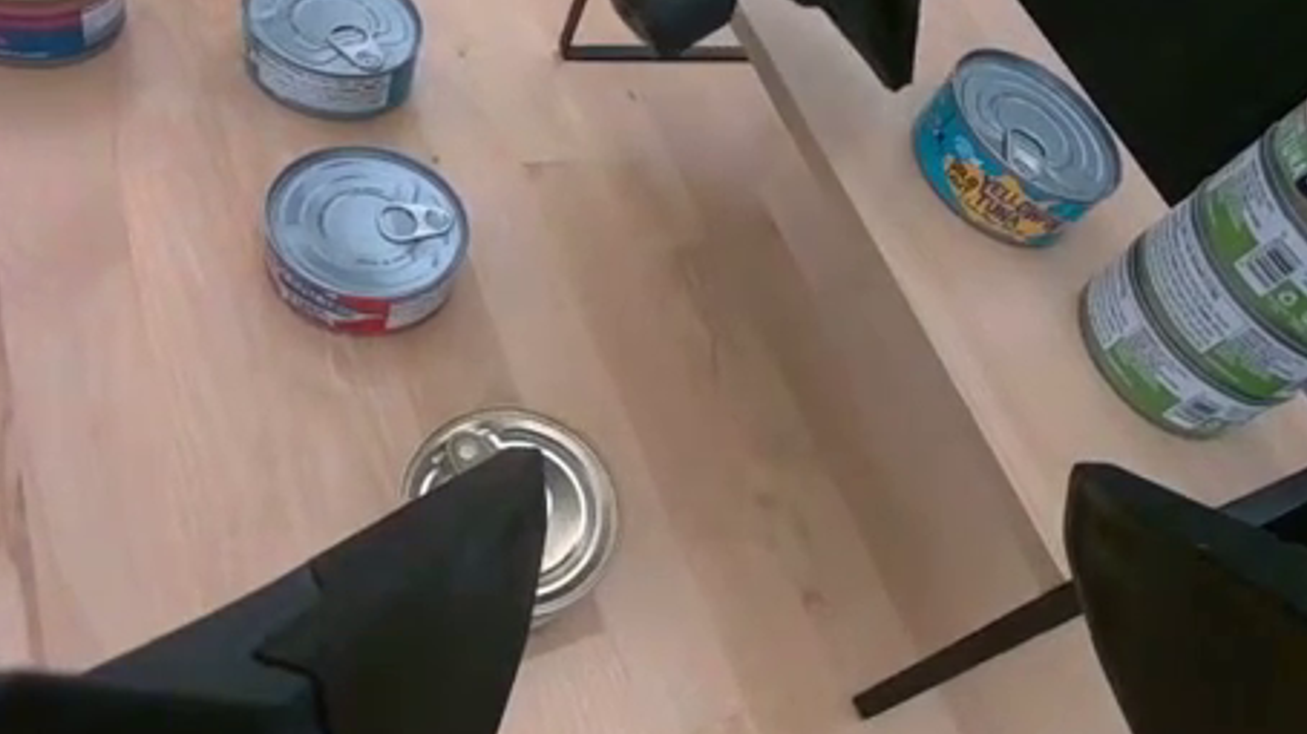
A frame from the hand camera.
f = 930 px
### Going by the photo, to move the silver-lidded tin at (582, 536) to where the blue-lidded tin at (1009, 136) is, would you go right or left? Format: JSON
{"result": "right"}

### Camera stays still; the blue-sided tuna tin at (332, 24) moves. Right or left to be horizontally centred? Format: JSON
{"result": "right"}

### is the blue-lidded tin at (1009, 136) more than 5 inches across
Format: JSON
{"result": false}

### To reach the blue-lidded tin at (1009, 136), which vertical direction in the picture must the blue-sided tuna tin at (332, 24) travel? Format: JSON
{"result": "down"}

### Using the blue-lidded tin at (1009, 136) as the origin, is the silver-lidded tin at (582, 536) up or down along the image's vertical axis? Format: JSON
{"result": "down"}

